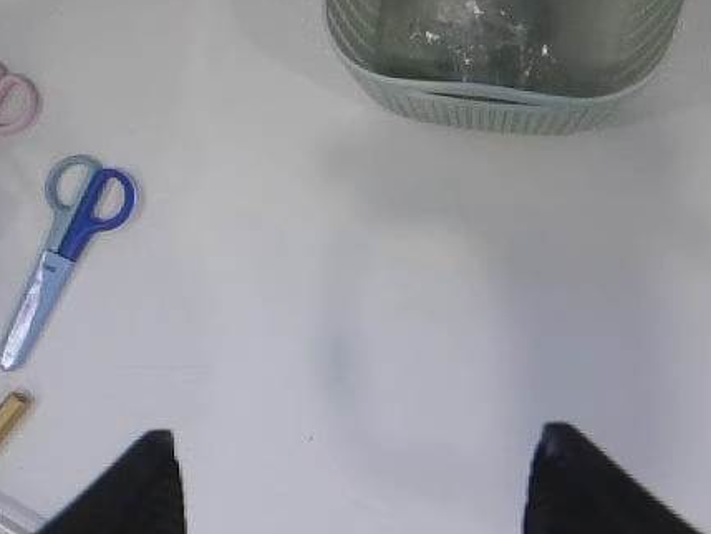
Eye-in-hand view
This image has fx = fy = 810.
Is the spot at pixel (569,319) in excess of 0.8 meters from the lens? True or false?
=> false
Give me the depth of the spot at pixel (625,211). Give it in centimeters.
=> 40.9 centimeters
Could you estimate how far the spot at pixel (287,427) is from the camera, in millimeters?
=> 418 millimeters
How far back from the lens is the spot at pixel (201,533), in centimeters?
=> 41.6 centimeters
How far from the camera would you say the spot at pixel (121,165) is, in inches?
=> 17.8 inches
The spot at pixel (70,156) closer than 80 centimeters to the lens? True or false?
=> true
